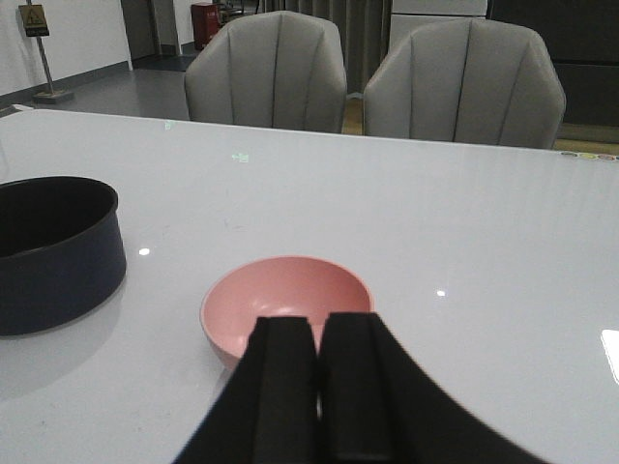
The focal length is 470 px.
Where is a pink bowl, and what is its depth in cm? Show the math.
Pixel: (280, 285)
Opposite edges: (202, 325), (363, 284)
Size in the image = sqrt((363 - 202)**2 + (325 - 284)**2) = 166 px
Physical size ~ 13.7 cm
Depth = focal length * physical size / size in the image = 470 * 13.7 / 166 = 38.8 cm
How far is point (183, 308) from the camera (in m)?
0.459
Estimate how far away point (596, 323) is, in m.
0.440
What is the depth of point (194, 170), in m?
0.762
